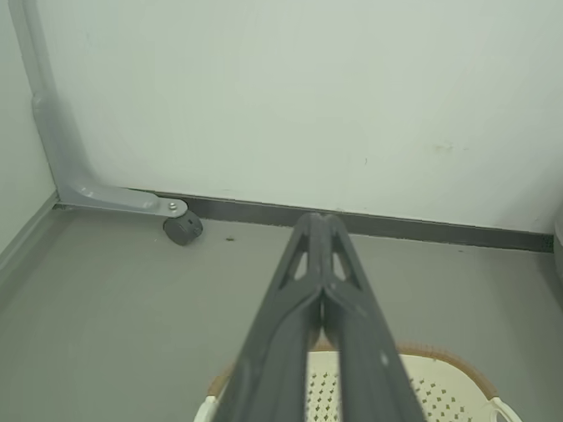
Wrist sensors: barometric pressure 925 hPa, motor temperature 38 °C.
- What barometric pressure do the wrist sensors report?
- The reported barometric pressure is 925 hPa.
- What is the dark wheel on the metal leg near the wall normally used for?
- Rolling furniture or equipment around
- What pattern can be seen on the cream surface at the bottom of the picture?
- It is covered with a regular pattern of small holes or dots.
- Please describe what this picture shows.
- A dark gripper points towards a cream perforated container with a brown rim on a grey floor, with a pale wall and a wheeled metal leg behind it.
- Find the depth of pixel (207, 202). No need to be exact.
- Maybe 0.79 m.
